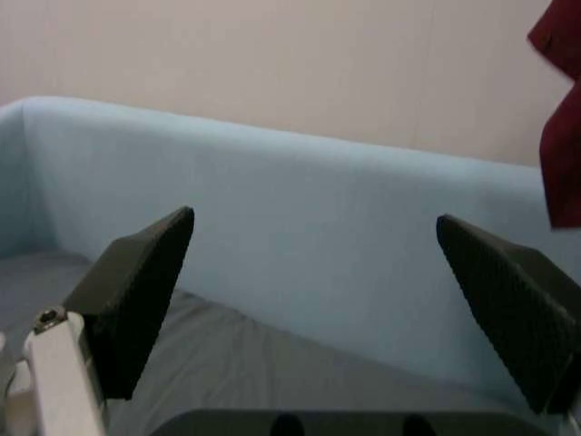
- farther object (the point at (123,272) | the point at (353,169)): the point at (353,169)
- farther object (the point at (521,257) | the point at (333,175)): the point at (333,175)
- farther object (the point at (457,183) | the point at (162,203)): the point at (162,203)
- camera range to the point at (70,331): 6.5 cm
